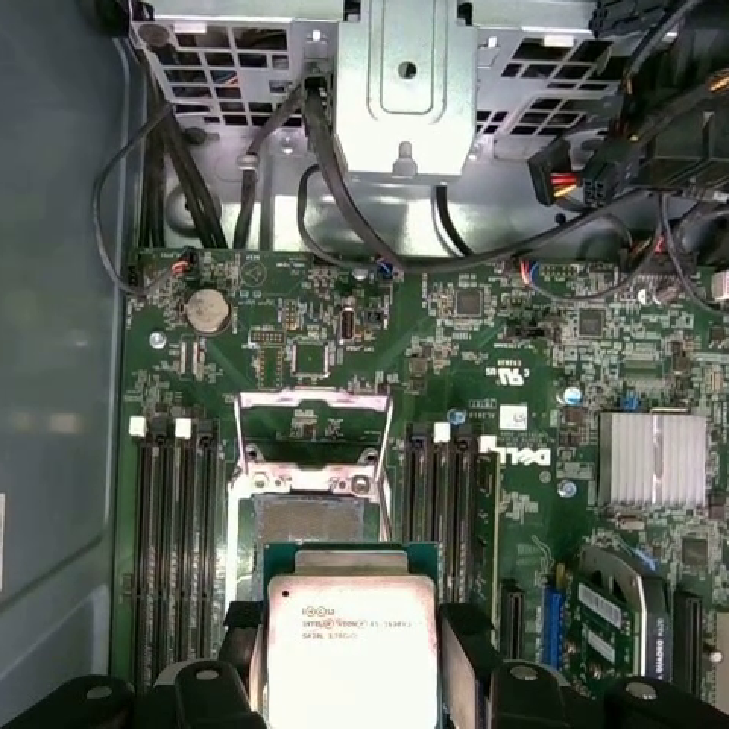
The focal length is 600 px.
Query: Drawing a vertical divider line midway between the metal drive cage at (407, 76) and the finned heatsink at (653, 459), which side of it is the finned heatsink at (653, 459) on, right or left?
Result: right
Query: Which of the metal drive cage at (407, 76) or the finned heatsink at (653, 459) would come nearer the other if slid rightward in the camera's view?
Result: the metal drive cage
